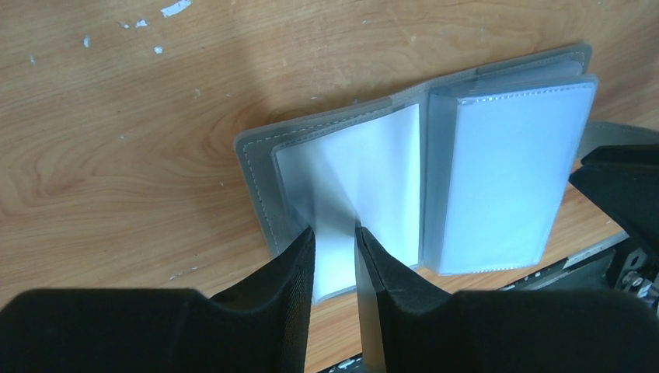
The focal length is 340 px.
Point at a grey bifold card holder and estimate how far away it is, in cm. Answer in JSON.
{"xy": [435, 163], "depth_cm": 14.4}
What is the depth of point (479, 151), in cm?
13.4
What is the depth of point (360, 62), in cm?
12.2
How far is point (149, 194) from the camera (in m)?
0.122
